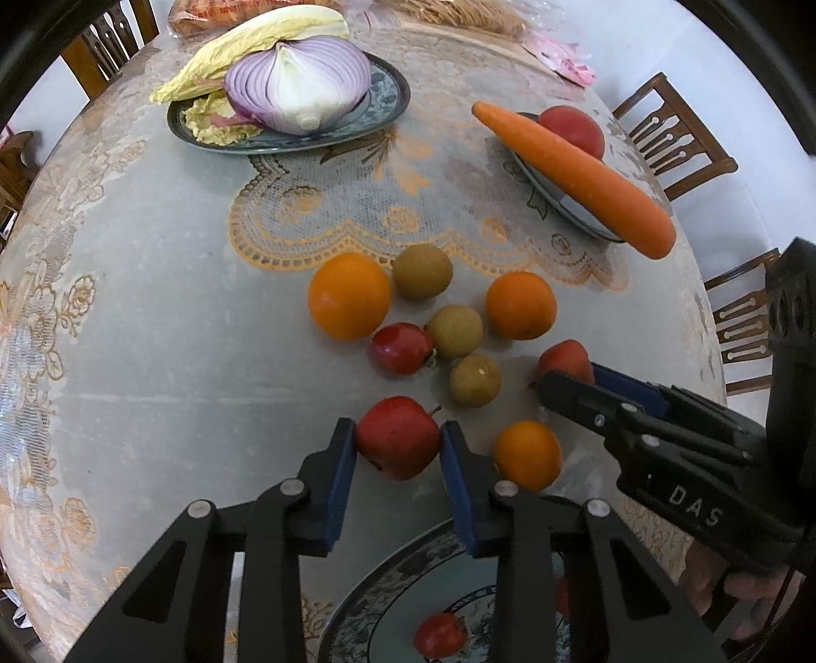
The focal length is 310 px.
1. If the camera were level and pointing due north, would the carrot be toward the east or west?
East
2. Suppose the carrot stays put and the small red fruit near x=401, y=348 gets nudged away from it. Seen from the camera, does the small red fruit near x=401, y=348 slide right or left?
Left
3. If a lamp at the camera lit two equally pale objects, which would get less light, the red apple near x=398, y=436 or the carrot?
The carrot
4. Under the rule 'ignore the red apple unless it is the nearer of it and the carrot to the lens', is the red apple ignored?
No
